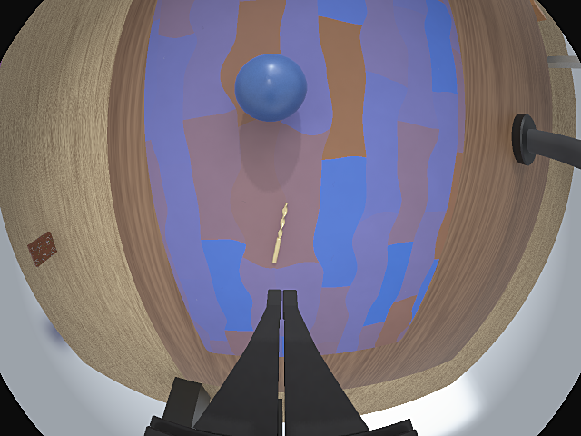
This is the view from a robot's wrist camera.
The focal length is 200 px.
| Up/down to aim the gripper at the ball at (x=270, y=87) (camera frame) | up |
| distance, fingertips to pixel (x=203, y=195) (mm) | 130 |
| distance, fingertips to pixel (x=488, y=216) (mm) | 343 |
